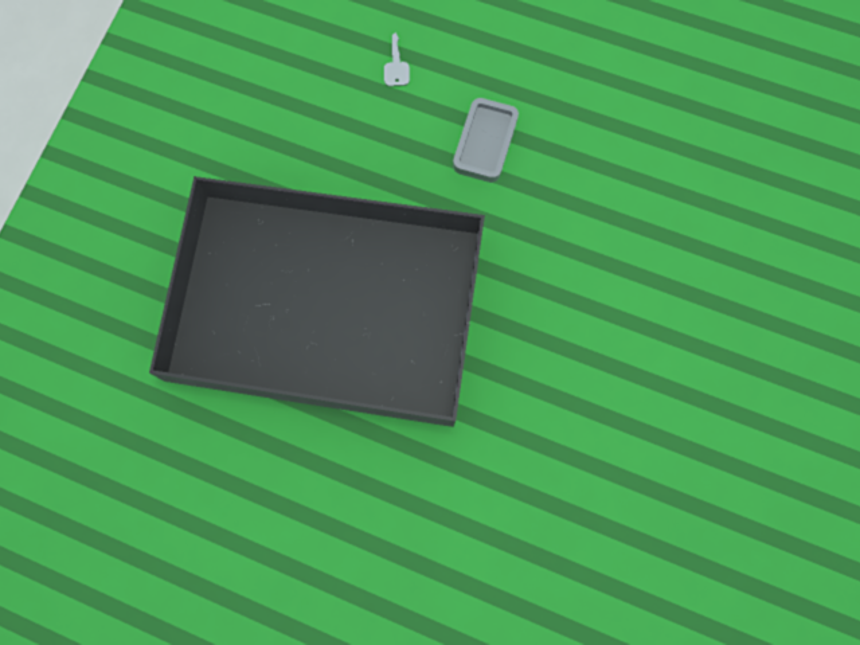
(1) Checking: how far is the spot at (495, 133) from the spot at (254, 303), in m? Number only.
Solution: 0.286
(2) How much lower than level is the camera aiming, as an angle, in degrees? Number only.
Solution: 76
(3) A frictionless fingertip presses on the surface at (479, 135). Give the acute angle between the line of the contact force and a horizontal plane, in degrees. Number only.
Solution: 90
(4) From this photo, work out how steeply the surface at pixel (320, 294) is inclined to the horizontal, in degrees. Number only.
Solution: 0
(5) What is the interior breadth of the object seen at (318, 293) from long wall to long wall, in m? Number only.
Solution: 0.183
